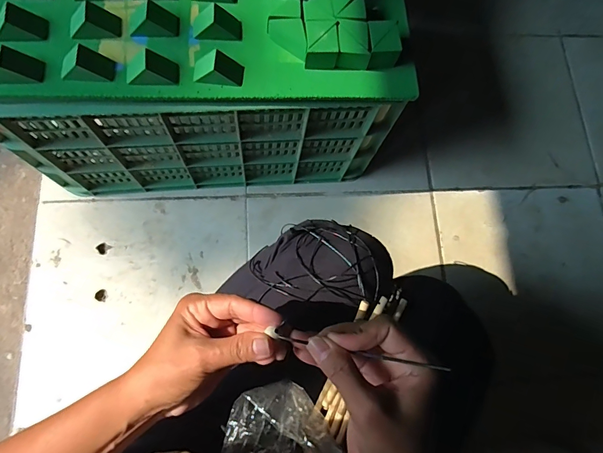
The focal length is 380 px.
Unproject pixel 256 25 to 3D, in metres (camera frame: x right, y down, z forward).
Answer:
(-0.060, -0.266, 0.499)

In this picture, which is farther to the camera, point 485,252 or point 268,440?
point 485,252

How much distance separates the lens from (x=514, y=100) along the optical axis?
88.1 cm

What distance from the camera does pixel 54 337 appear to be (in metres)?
0.674

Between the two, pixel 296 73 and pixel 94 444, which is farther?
pixel 296 73

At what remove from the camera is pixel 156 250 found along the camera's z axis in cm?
73.0

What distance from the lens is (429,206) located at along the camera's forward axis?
809 mm

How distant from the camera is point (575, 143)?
88.3cm

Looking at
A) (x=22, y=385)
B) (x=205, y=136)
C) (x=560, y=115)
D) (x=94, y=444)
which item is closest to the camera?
(x=94, y=444)

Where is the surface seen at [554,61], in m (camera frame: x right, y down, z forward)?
(0.625, -0.407, 0.931)

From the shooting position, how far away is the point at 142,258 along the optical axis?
2.382ft

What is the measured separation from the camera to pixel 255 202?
77.6 cm

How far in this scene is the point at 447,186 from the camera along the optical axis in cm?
82.1

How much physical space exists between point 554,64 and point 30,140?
1117 millimetres

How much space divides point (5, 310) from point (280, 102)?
2.420 ft

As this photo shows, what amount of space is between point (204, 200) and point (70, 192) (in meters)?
0.255

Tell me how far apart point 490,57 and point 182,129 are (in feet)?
2.466

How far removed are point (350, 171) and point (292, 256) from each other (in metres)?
0.396

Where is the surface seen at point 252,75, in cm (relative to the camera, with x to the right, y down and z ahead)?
(-6.2, -19.4, 48.4)

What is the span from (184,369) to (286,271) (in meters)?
0.169

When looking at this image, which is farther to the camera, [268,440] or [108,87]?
[108,87]

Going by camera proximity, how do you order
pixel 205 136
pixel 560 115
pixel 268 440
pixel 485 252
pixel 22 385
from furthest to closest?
pixel 560 115 → pixel 485 252 → pixel 22 385 → pixel 205 136 → pixel 268 440

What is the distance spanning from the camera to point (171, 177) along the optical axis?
723 millimetres
